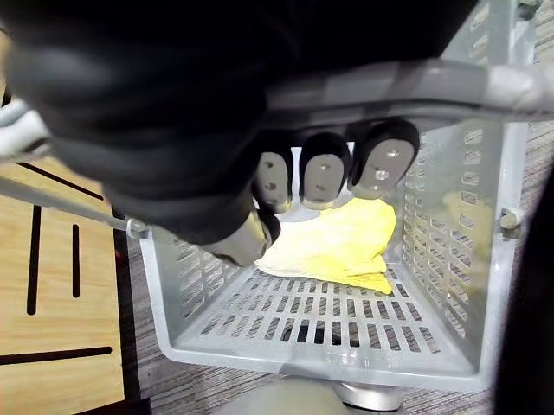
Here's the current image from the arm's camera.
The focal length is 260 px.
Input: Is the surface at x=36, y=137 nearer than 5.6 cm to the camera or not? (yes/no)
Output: No.
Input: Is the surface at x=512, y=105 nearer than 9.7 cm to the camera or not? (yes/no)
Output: Yes.
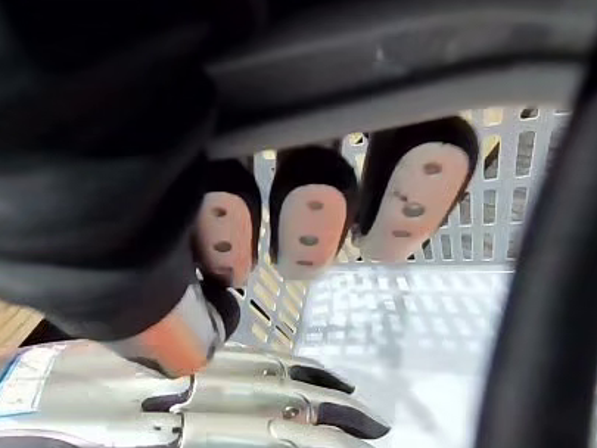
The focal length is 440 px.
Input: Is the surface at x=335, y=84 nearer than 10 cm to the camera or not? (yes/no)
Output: Yes.
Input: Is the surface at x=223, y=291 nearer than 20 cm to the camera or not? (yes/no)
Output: Yes.
